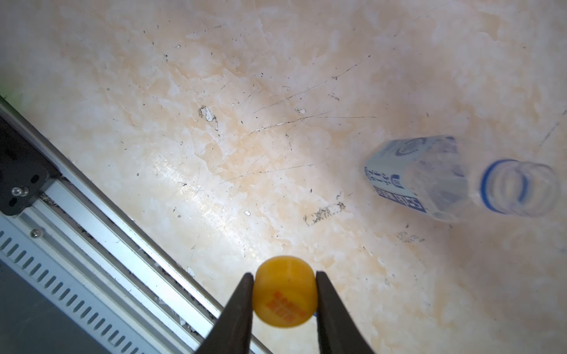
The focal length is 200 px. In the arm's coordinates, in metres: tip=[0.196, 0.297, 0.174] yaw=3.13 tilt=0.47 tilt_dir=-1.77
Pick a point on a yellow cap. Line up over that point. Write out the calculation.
Yellow cap: at (285, 299)
Going straight down, the gripper lands at: (286, 287)
Error right in the picture ≈ -0.002 m
Error up in the picture ≈ 0.002 m
Picture right, in the arm's axes = (cos(yaw), sin(yaw)) = (cos(3.13), sin(3.13)) = (-1.000, 0.012)
Picture up, in the arm's axes = (-sin(yaw), cos(yaw)) = (-0.012, -1.000)
Move = error right × picture right + error up × picture up = -0.002 × (-1.000, 0.012) + 0.002 × (-0.012, -1.000) = (0.002, -0.002) m
Target = tip + move = (0.196, 0.297) + (0.002, -0.002) = (0.198, 0.295) m
Distance to move = √(0.002² + (-0.002)²) = 0.003 m
Lined up to begin with (within 0.02 m)? 0.003 < 0.02, so yes
